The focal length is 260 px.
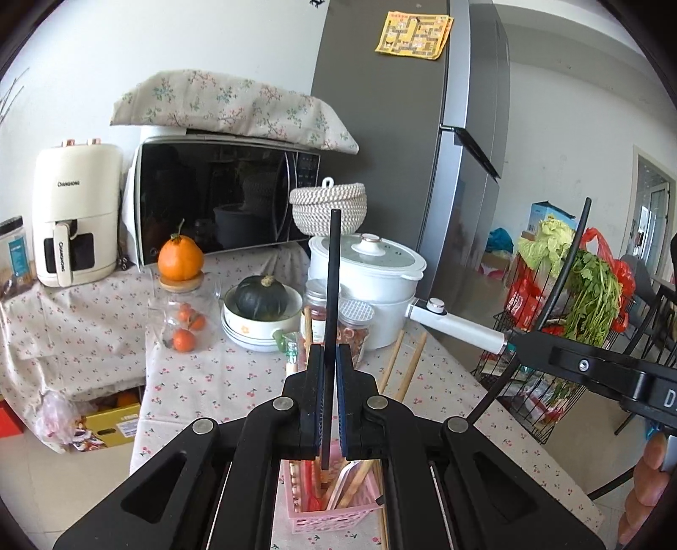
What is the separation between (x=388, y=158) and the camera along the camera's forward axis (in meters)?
0.690

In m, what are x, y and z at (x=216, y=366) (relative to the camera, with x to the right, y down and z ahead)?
(-0.193, 0.136, 0.395)

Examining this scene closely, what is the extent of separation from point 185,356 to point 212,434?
1.353 feet

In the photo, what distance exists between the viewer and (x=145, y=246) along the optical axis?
40.7cm

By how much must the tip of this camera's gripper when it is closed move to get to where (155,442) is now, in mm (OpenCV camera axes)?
(-228, 170, 103)

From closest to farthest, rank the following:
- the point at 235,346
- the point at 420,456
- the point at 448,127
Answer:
the point at 420,456 < the point at 235,346 < the point at 448,127

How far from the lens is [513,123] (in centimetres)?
202.8

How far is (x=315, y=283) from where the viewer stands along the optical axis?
40.9 cm

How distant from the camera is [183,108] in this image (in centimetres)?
32.2

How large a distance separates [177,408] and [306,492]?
0.227 meters

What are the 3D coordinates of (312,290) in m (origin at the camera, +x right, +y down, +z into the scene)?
(-0.027, 0.008, 0.390)

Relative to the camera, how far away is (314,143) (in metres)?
0.570

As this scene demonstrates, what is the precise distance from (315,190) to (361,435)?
476 mm

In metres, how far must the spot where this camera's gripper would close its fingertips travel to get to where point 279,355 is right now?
0.350

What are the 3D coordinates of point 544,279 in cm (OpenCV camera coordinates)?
(44.3, -1.3, 40.4)

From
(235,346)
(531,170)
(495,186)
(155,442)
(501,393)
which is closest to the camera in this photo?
(155,442)

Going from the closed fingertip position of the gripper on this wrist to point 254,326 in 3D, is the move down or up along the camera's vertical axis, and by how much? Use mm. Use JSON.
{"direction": "down", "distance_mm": 33}

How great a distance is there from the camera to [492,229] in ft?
8.042

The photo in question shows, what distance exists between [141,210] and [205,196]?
5.49 inches

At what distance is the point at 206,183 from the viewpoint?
0.456 meters

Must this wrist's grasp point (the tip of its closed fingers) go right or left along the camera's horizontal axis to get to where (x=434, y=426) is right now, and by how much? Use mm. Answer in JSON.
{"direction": "right", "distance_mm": 31}

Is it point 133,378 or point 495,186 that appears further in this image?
point 495,186

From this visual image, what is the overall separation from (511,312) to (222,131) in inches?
28.48

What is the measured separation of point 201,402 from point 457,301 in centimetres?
114.7

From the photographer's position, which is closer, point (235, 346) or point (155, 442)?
point (155, 442)

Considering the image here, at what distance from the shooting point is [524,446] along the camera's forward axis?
277 millimetres

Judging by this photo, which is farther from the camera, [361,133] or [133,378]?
[361,133]
